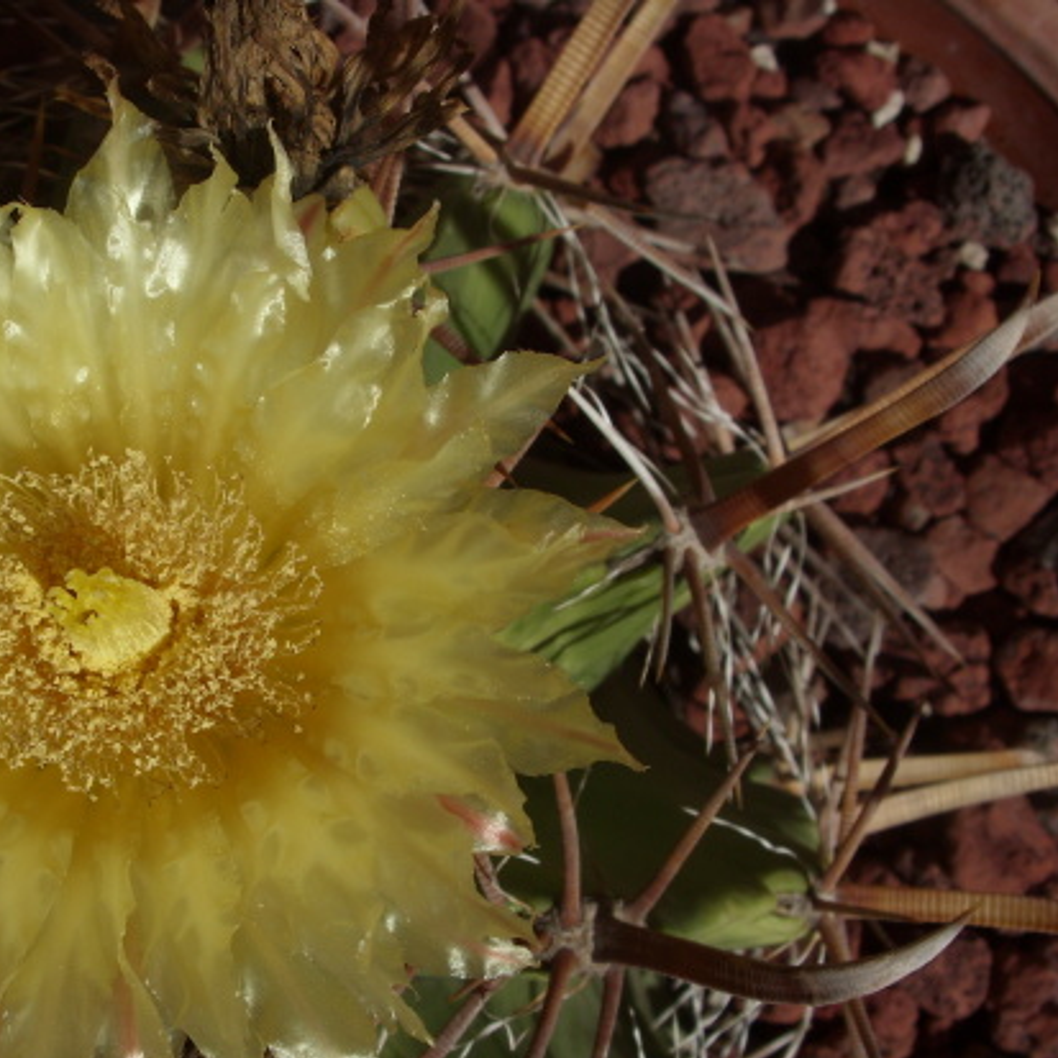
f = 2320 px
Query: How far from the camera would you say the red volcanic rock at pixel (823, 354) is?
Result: Roughly 0.205 m.
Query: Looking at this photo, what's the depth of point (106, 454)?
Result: Roughly 0.152 m.
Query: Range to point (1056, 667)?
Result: Roughly 0.201 m.
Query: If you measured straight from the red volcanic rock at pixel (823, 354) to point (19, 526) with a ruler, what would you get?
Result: Roughly 0.085 m.
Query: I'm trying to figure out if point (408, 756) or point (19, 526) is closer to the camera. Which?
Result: Point (408, 756).
